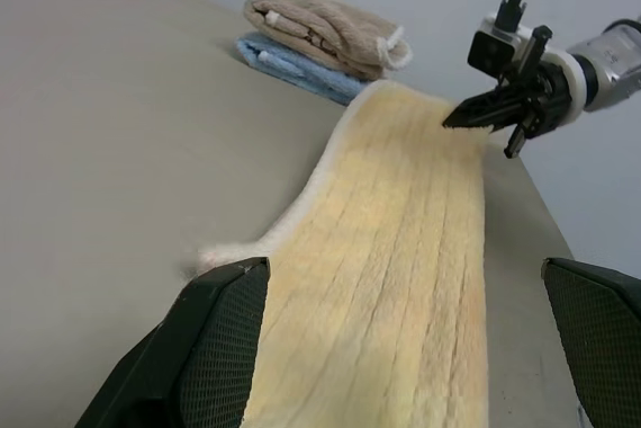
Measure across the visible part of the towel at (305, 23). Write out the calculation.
True size ≈ 17.7 cm
Opposite edges: (246, 1), (408, 62)
Apparent size = √((408 − 246)² + (62 − 1)²) = 173 px
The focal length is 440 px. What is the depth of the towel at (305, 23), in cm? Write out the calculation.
Distance = focal length × true size ÷ apparent size = 440 × 17.7 ÷ 173 = 45.0 cm
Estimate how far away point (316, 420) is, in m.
0.149
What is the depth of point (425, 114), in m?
0.399
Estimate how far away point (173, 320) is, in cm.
7.0
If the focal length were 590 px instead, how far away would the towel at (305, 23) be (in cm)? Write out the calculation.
Distance = focal length × true size ÷ apparent size = 590 × 17.7 ÷ 173 = 60.4 cm
